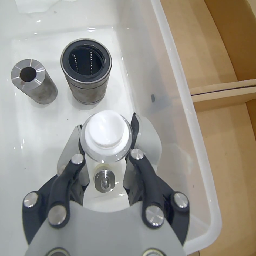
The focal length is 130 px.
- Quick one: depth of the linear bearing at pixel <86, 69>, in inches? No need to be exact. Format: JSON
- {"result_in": 7}
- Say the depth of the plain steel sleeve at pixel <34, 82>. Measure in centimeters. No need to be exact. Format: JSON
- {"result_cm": 14}
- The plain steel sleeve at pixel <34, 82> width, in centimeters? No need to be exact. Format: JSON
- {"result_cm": 4}
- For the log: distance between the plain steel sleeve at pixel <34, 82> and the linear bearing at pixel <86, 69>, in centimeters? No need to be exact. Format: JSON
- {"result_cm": 6}
